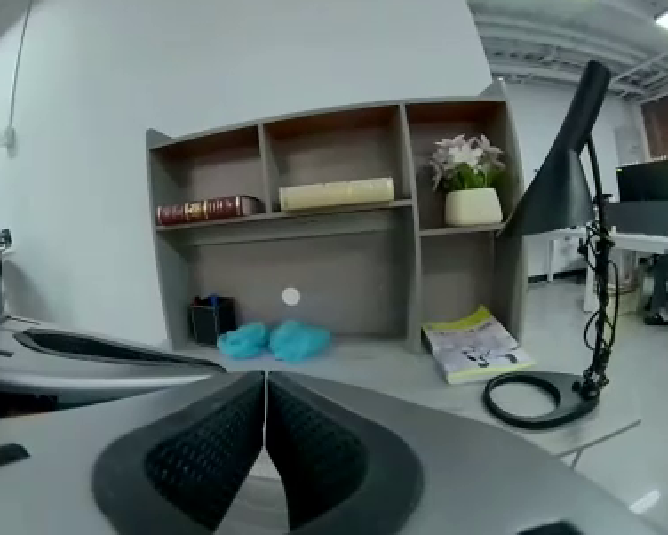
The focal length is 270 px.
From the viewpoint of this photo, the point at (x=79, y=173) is 66.5 cm away.
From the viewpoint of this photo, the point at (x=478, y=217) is 56.2 cm away.
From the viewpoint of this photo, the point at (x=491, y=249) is 69.0 cm away.
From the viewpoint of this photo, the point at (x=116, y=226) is 69.7 cm away.
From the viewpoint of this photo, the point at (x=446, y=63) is 61.7 cm away.
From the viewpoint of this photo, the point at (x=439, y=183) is 66.2 cm away.
